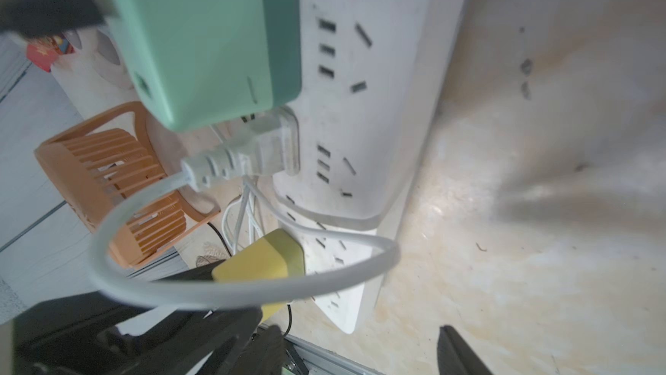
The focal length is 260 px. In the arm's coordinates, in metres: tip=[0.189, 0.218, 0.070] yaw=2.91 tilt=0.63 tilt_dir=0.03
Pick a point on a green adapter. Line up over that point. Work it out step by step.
Green adapter: pixel (205, 31)
Spot straight below the gripper: (426, 227)
Error right in the picture ≈ -0.047 m
Error up in the picture ≈ 0.087 m
Picture right, in the arm's axes = (cos(yaw), sin(yaw)) = (cos(2.91), sin(2.91)) = (-0.973, 0.230)
Picture up, in the arm's axes = (-sin(yaw), cos(yaw)) = (-0.230, -0.973)
Move = error right · picture right + error up · picture up = -0.047 · (-0.973, 0.230) + 0.087 · (-0.230, -0.973) = (0.026, -0.095) m
Goal = tip + move = (0.189, 0.218) + (0.026, -0.095) = (0.215, 0.123) m
Distance to move = √(0.026² + (-0.095)²) = 0.098 m
Lined up to begin with (within 0.02 m)? 0.098 ≥ 0.02, so no
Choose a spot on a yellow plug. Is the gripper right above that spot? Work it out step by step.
Yellow plug: pixel (265, 257)
Spot straight below the gripper: (426, 227)
Error right in the picture ≈ -0.070 m
Error up in the picture ≈ -0.020 m
Picture right, in the arm's axes = (cos(yaw), sin(yaw)) = (cos(2.91), sin(2.91)) = (-0.973, 0.230)
Picture up, in the arm's axes = (-sin(yaw), cos(yaw)) = (-0.230, -0.973)
Move = error right · picture right + error up · picture up = -0.070 · (-0.973, 0.230) + (-0.020) · (-0.230, -0.973) = (0.073, 0.003) m
Goal = tip + move = (0.189, 0.218) + (0.073, 0.003) = (0.262, 0.221) m
Distance to move = √(0.073² + 0.003²) = 0.073 m
Lined up (within 0.02 m)? 0.073 ≥ 0.02, so no
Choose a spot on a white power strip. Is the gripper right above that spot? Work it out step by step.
White power strip: pixel (368, 99)
Spot straight below the gripper: (426, 227)
Error right in the picture ≈ -0.015 m
Error up in the picture ≈ 0.069 m
Picture right, in the arm's axes = (cos(yaw), sin(yaw)) = (cos(2.91), sin(2.91)) = (-0.973, 0.230)
Picture up, in the arm's axes = (-sin(yaw), cos(yaw)) = (-0.230, -0.973)
Move = error right · picture right + error up · picture up = -0.015 · (-0.973, 0.230) + 0.069 · (-0.230, -0.973) = (-0.001, -0.071) m
Goal = tip + move = (0.189, 0.218) + (-0.001, -0.071) = (0.188, 0.147) m
Distance to move = √((-0.001)² + (-0.071)²) = 0.071 m
Lined up (within 0.02 m)? 0.071 ≥ 0.02, so no
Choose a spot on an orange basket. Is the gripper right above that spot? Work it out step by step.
Orange basket: pixel (111, 186)
Spot straight below the gripper: (426, 227)
Error right in the picture ≈ -0.258 m
Error up in the picture ≈ -0.040 m (measured parallel to the ground, though from here the point appears above the landing spot)
Picture right, in the arm's axes = (cos(yaw), sin(yaw)) = (cos(2.91), sin(2.91)) = (-0.973, 0.230)
Picture up, in the arm's axes = (-sin(yaw), cos(yaw)) = (-0.230, -0.973)
Move = error right · picture right + error up · picture up = -0.258 · (-0.973, 0.230) + (-0.040) · (-0.230, -0.973) = (0.260, -0.020) m
Goal = tip + move = (0.189, 0.218) + (0.260, -0.020) = (0.449, 0.198) m
Distance to move = √(0.260² + (-0.020)²) = 0.261 m
Lined up (within 0.02 m)? 0.261 ≥ 0.02, so no
